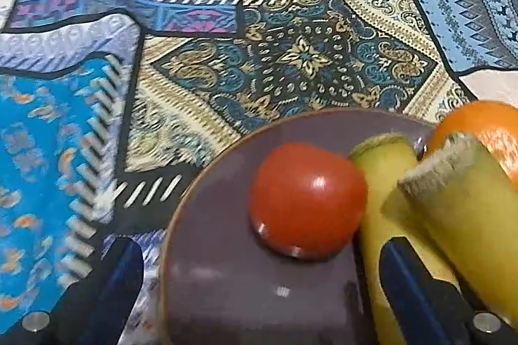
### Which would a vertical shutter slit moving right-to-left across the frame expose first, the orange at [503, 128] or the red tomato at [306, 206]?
the orange

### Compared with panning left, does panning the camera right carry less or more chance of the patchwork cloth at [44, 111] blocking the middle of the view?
less

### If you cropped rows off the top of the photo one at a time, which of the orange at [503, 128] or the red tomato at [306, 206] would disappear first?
the orange

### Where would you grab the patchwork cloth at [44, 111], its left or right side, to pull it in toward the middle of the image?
right

